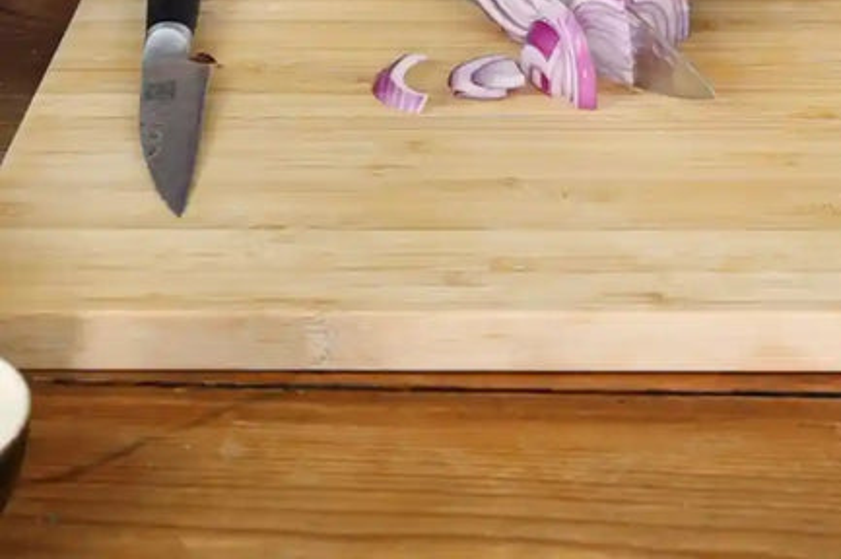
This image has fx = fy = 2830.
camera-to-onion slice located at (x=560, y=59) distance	42.5 inches
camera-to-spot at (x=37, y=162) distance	41.2 inches
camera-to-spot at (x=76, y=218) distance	40.1 inches
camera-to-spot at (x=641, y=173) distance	40.9 inches
